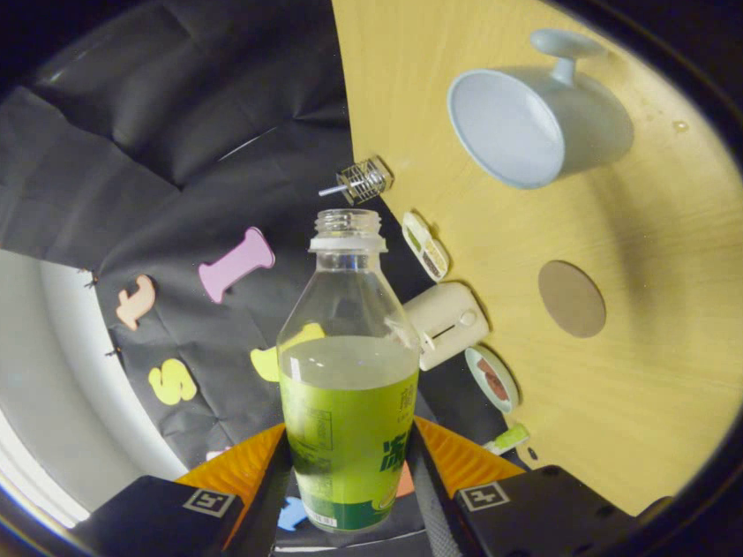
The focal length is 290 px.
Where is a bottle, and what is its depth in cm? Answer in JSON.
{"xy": [346, 338], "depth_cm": 9.8}
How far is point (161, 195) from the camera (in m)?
0.862
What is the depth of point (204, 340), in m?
0.862
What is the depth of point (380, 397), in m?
0.095
